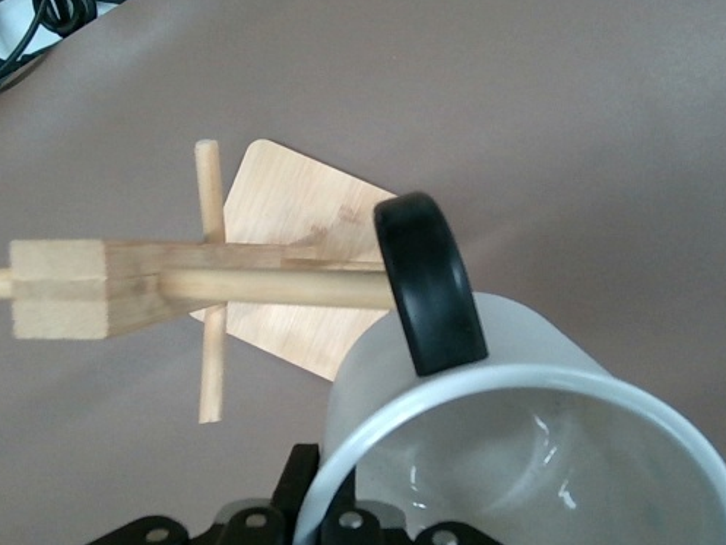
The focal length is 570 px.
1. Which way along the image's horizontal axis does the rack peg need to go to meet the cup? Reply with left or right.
right
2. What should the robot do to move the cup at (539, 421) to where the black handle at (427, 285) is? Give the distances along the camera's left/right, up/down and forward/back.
left: 5.0 cm, up: 4.8 cm, back: 8.3 cm
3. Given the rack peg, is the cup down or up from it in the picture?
down
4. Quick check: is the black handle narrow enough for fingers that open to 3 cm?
yes
